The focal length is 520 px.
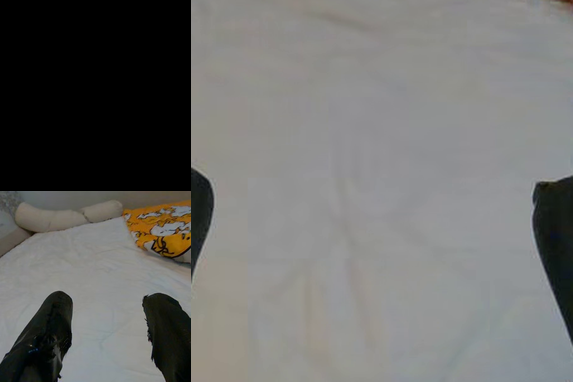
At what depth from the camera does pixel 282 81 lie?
540mm

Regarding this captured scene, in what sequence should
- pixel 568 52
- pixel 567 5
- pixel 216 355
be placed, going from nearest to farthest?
pixel 216 355, pixel 568 52, pixel 567 5

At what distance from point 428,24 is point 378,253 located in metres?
0.396

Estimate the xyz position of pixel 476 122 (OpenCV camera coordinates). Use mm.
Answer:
(87, -64, 485)

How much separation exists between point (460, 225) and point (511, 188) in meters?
0.061

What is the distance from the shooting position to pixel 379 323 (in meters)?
0.322

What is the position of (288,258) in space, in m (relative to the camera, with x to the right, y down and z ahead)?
(-0.065, 0.046, 0.355)

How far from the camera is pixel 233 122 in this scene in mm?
478

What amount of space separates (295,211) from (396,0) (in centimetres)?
44.9

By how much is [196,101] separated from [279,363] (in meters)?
0.312

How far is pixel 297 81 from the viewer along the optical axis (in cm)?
54.1

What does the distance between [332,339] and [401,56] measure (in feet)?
1.229

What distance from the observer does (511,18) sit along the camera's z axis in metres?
0.668

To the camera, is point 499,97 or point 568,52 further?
point 568,52

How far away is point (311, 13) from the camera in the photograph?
688 mm

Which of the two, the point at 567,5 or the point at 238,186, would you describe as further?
the point at 567,5

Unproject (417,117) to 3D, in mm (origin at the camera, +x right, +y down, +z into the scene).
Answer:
(33, -70, 490)

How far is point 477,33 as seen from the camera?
63.3 centimetres

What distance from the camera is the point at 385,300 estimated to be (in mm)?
333

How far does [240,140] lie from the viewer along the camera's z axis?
45.7 cm

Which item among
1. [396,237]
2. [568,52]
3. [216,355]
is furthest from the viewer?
[568,52]

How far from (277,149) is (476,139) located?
0.178 m

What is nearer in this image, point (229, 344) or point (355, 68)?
point (229, 344)
